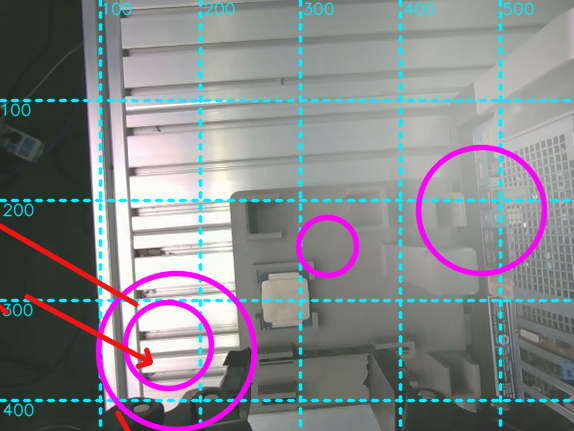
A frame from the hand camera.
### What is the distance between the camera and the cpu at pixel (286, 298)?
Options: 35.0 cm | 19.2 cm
35.0 cm

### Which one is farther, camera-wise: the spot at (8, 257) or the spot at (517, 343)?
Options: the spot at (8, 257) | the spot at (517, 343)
the spot at (8, 257)

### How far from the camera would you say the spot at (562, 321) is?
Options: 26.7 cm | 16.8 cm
26.7 cm

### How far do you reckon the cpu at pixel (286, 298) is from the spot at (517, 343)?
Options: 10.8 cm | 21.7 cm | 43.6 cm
21.7 cm

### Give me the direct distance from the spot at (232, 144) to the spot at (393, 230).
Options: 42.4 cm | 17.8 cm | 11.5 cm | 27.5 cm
17.8 cm

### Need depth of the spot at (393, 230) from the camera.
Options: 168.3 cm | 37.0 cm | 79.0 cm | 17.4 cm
37.0 cm

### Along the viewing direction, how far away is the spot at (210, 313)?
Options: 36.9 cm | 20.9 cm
36.9 cm

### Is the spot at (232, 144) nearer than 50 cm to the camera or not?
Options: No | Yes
Yes

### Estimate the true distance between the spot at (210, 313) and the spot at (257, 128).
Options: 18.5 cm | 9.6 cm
18.5 cm

